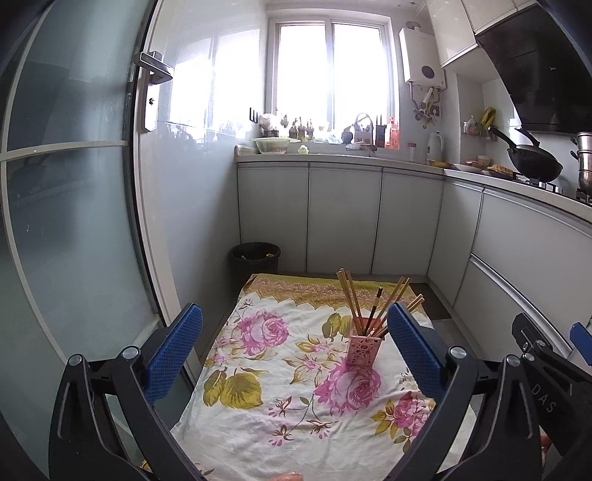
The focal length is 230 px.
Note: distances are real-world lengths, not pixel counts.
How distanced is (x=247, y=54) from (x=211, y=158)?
34.08 inches

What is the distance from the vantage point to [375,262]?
4.394ft

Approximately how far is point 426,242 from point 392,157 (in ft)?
2.42

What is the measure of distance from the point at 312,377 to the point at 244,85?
1495 mm

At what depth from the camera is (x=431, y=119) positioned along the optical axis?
1423 millimetres

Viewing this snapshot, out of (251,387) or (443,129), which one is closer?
(251,387)

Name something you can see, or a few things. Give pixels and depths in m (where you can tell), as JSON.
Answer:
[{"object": "floral cloth", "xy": [296, 374], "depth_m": 0.458}, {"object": "glass door", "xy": [74, 222]}, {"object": "black waste bin", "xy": [255, 259]}, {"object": "pink perforated holder", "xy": [365, 349], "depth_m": 0.456}]

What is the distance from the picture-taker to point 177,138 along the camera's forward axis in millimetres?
607

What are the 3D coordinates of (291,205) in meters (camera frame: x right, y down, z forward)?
(-0.028, -0.202, 1.261)

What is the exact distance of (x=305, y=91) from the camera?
1613 mm

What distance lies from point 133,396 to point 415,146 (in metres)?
1.93

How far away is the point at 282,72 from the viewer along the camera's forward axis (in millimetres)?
1571

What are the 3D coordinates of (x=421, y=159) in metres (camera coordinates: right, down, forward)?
(0.993, -0.657, 1.528)

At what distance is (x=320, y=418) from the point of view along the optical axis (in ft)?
1.13

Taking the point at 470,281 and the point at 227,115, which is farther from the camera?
the point at 227,115

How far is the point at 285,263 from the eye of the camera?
1.39m

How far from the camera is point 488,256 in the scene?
2.377 ft

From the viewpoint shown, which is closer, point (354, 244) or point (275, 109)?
point (354, 244)
